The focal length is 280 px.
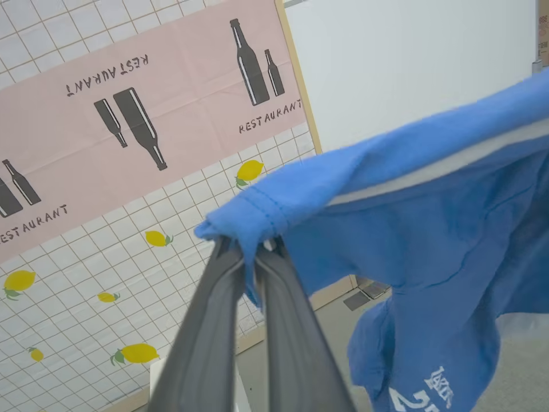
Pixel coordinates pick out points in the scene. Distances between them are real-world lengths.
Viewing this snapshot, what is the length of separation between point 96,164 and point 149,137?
125 mm

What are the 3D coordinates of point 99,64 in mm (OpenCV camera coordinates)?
(-338, -275, 488)

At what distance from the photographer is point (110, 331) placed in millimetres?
692

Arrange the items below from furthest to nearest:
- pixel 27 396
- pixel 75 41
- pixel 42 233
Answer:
pixel 27 396
pixel 42 233
pixel 75 41

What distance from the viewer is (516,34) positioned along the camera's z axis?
3.791ft

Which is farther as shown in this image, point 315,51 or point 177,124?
point 315,51

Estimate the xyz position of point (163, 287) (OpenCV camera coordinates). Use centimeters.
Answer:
(-29.2, 21.5, 71.1)

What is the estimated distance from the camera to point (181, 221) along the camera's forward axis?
2.192ft

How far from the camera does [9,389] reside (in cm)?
63.1

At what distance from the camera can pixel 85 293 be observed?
2.058 feet

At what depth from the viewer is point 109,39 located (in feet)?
1.578

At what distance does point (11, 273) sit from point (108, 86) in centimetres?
46.7

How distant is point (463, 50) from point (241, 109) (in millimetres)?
946

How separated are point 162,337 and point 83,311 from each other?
0.751 ft

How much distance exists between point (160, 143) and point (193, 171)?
96mm

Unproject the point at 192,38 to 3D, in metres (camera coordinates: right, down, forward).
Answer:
(-0.169, -0.347, 0.544)

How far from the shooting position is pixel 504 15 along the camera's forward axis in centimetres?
109.4

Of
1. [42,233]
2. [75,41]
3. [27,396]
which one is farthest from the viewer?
[27,396]

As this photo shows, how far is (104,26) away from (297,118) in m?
0.458

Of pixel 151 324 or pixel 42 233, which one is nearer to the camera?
pixel 42 233

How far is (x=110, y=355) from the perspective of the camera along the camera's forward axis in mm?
718

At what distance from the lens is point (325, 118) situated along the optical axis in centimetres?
92.1
